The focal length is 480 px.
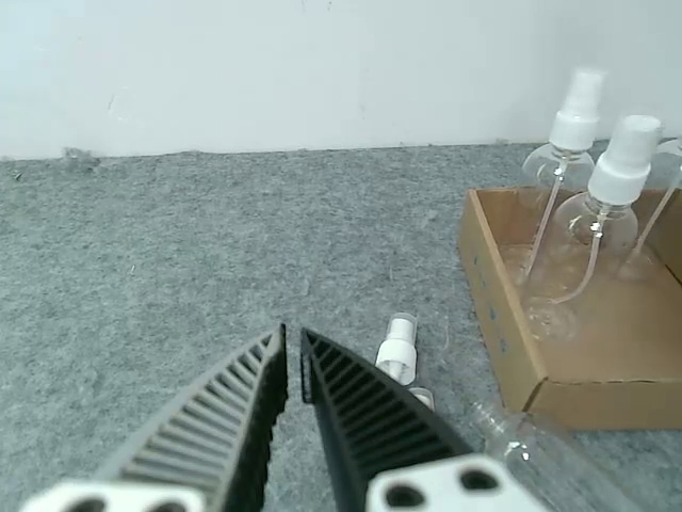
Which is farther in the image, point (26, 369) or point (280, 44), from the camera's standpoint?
point (280, 44)

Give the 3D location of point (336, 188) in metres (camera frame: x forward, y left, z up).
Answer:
(0.497, 0.004, 0.076)

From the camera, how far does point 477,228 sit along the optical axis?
36.8cm

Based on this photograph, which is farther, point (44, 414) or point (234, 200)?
point (234, 200)

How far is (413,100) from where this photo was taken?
533 mm

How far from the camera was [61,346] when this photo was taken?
1.186 feet

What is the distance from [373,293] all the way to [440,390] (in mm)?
100

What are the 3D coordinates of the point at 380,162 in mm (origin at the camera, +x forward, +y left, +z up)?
(528, -45, 109)

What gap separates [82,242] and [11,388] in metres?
0.148

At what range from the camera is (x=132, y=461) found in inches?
3.22

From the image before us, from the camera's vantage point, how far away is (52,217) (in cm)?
46.5

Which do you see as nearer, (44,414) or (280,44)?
(44,414)

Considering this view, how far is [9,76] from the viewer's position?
0.511 meters

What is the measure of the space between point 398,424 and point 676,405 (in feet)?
0.839

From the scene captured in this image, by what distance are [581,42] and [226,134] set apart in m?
0.395

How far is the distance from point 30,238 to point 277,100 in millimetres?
281

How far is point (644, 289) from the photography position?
382mm

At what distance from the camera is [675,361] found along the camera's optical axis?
1.100 ft

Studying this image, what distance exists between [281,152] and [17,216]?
0.282 m

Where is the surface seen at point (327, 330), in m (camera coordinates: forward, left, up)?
(0.372, 0.010, -0.053)

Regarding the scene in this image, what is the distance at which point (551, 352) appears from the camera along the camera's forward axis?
343 mm
